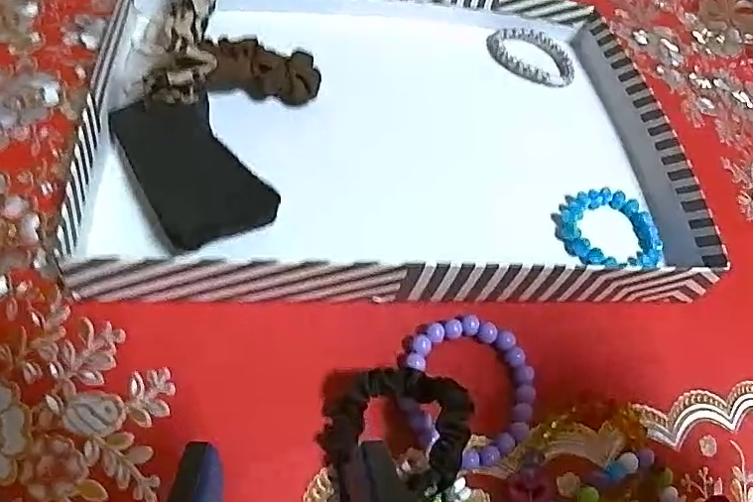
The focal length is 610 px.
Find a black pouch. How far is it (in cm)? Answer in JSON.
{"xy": [197, 189], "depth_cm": 27.0}
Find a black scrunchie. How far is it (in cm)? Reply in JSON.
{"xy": [390, 382], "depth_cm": 24.1}
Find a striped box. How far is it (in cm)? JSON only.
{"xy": [683, 216], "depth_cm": 29.4}
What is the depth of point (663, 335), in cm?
27.9
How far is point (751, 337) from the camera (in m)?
0.28
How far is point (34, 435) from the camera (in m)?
0.24
